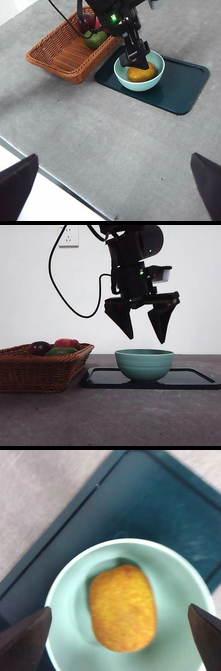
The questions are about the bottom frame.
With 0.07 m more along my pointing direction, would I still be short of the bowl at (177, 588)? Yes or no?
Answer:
no
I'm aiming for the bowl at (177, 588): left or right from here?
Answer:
right
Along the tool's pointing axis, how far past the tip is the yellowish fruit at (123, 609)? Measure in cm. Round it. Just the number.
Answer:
3
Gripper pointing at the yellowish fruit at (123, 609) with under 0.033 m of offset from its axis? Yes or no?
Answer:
yes
